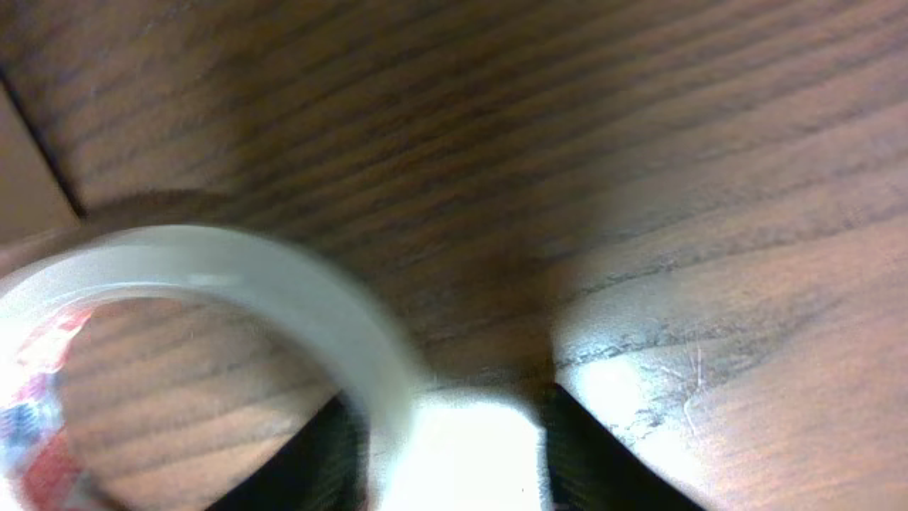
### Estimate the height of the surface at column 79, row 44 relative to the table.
approx. 0 millimetres

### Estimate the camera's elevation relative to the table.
approx. 81 millimetres

